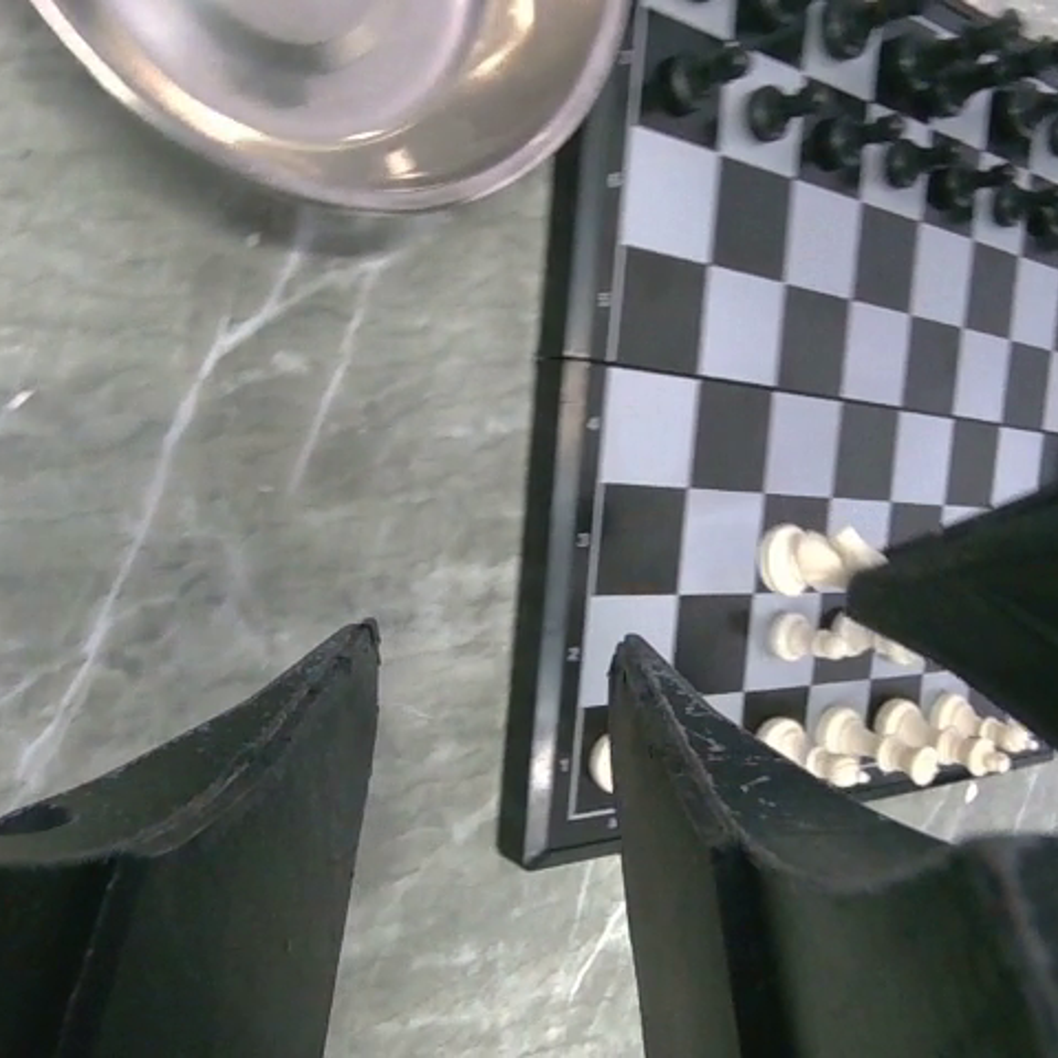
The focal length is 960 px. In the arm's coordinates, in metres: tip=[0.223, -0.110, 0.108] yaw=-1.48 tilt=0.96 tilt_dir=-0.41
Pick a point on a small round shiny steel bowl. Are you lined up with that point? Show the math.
Small round shiny steel bowl: pixel (380, 104)
Spot straight below the gripper: (272, 574)
Offset right in the image ≈ 0.024 m
Offset up in the image ≈ 0.113 m
Image right, in the arm's axes = (cos(yaw), sin(yaw)) = (cos(-1.48), sin(-1.48)) = (0.091, -0.996)
Image up, in the arm's axes = (-sin(yaw), cos(yaw)) = (0.996, 0.091)
Move = offset right * image right + offset up * image up = 0.024 * (0.091, -0.996) + 0.113 * (0.996, 0.091) = (0.115, -0.014) m
New position = tip + move = (0.223, -0.110) + (0.115, -0.014) = (0.338, -0.124) m
Length of the move = sqrt(0.115^2 + (-0.014)^2) = 0.116 m
Lined up (within 0.02 m)? 0.116 >= 0.02, so no
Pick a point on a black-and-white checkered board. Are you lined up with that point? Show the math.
Black-and-white checkered board: pixel (823, 342)
Spot straight below the gripper: (272, 574)
Offset right in the image ≈ 0.173 m
Offset up in the image ≈ 0.067 m
Image right, in the arm's axes = (cos(yaw), sin(yaw)) = (cos(-1.48), sin(-1.48)) = (0.091, -0.996)
Image up, in the arm's axes = (-sin(yaw), cos(yaw)) = (0.996, 0.091)
Move = offset right * image right + offset up * image up = 0.173 * (0.091, -0.996) + 0.067 * (0.996, 0.091) = (0.082, -0.166) m
New position = tip + move = (0.223, -0.110) + (0.082, -0.166) = (0.305, -0.276) m
Length of the move = sqrt(0.082^2 + (-0.166)^2) = 0.185 m
Lined up (within 0.02 m)? 0.185 >= 0.02, so no
